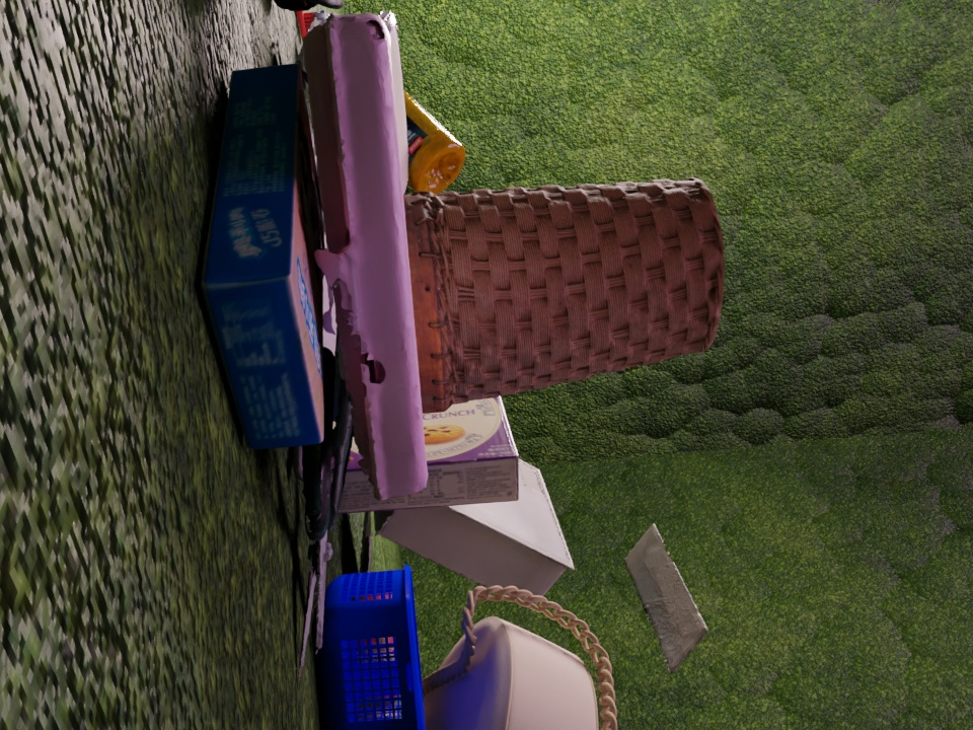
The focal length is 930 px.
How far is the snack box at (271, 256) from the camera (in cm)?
38.9
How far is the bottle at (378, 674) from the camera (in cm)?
68.6
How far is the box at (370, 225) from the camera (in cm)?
42.7
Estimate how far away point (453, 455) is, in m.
0.728
